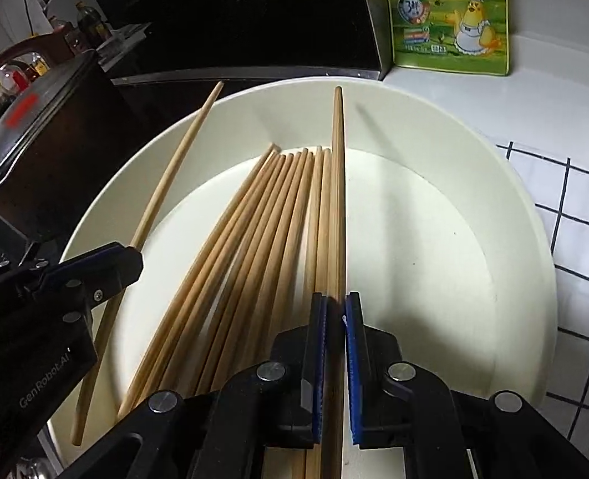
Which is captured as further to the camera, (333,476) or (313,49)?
(313,49)

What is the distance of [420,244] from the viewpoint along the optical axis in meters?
0.186

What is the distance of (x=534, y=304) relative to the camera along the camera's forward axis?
104 mm

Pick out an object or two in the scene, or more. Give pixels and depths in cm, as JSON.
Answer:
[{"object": "cream plate", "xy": [514, 203], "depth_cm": 12.4}]

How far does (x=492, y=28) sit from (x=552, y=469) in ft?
1.141

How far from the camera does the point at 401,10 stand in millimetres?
280

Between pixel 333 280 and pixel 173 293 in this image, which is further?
pixel 173 293

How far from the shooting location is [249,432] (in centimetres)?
5.9

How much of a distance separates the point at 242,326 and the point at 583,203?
0.237 meters

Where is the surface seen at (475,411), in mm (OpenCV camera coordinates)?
(42, 42, 66)

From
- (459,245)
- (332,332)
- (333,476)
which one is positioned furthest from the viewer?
(459,245)

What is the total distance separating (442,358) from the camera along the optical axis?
15.0cm

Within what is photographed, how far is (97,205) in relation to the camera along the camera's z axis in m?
0.230

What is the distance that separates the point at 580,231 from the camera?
166mm

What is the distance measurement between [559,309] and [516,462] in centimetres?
15.8

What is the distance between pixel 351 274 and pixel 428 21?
268mm

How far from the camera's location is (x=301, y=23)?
0.312 metres

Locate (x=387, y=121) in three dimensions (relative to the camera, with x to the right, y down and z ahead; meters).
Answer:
(0.058, -0.074, 0.200)
